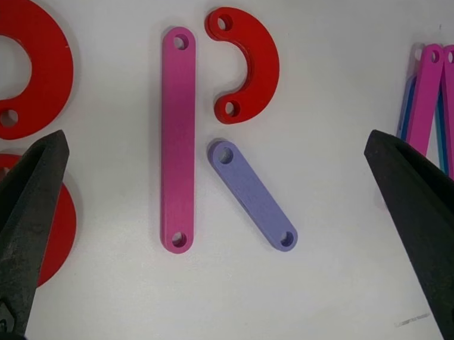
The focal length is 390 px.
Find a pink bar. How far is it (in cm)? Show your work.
Location: (179, 55)
Endpoints: (176, 253), (179, 27)
Span in the image = √((179 - 176)² + (253 - 27)²) = 226 px
Real span ≈ 13.0 cm
Distance = focal length × real span / span in the image = 390 × 13.0 / 226 = 22.4 cm
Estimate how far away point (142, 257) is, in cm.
22.4
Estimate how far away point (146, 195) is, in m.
0.222
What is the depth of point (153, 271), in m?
0.226
